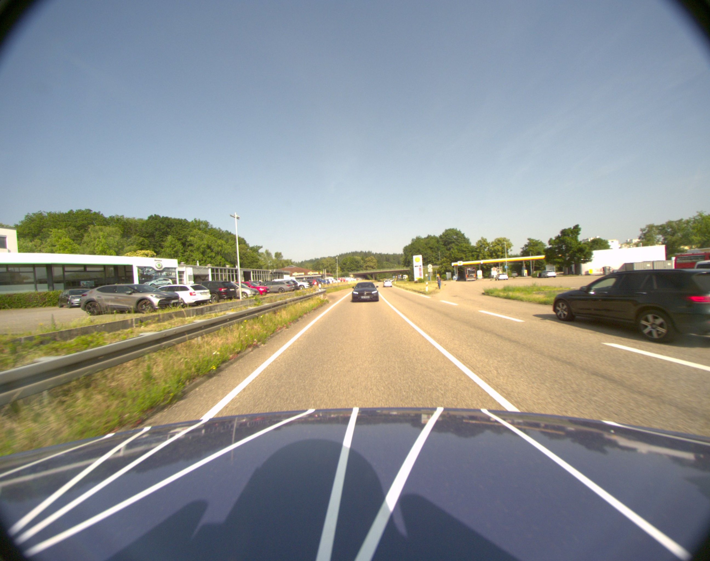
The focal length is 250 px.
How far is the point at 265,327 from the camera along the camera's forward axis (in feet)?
24.1

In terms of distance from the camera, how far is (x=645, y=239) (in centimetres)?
7689

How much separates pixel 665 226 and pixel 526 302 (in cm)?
10673

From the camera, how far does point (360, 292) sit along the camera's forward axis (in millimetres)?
19002

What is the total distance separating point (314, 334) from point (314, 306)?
5497 mm

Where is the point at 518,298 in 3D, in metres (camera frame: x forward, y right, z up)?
(16.38, 10.62, -0.98)

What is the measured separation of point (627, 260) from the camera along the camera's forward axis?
46.5 metres

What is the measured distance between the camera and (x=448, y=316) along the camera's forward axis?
11.0 m

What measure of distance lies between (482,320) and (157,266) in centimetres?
3509

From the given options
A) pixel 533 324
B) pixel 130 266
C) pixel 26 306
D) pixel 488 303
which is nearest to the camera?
pixel 533 324

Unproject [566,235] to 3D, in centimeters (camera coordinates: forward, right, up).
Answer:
(4746, 3989, 898)

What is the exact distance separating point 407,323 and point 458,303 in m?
8.50

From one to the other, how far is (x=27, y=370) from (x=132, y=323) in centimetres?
816

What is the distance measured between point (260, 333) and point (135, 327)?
6441 mm

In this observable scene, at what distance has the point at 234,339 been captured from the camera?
238 inches

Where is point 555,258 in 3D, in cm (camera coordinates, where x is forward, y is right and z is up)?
(5003, 3998, 498)

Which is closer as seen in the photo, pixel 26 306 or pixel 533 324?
pixel 533 324

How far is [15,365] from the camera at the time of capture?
2796mm

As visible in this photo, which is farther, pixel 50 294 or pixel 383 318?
pixel 50 294

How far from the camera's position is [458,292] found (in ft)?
84.1

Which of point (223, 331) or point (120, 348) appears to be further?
point (223, 331)

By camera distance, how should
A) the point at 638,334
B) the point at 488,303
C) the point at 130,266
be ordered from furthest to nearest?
the point at 130,266, the point at 488,303, the point at 638,334

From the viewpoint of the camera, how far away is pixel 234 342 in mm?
5601
